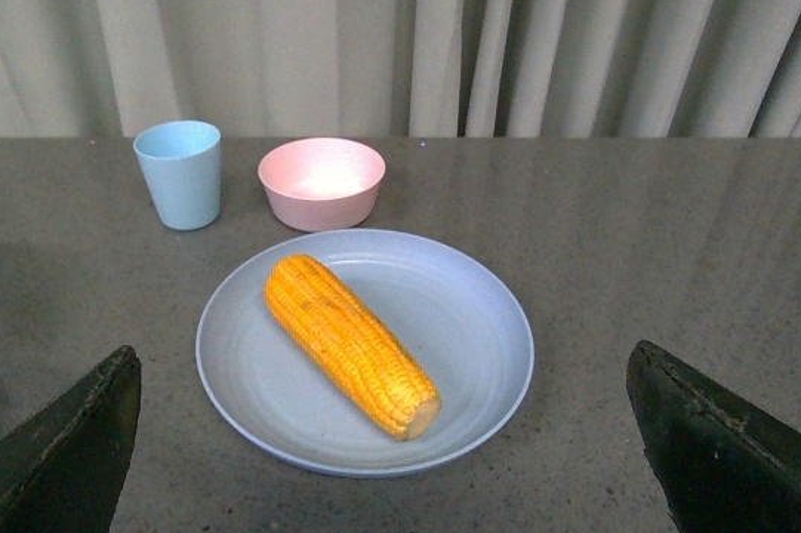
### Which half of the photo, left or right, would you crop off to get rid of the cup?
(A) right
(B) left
B

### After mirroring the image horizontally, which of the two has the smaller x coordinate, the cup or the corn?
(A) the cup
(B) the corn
B

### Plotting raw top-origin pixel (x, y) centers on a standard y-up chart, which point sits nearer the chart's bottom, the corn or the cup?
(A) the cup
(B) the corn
A

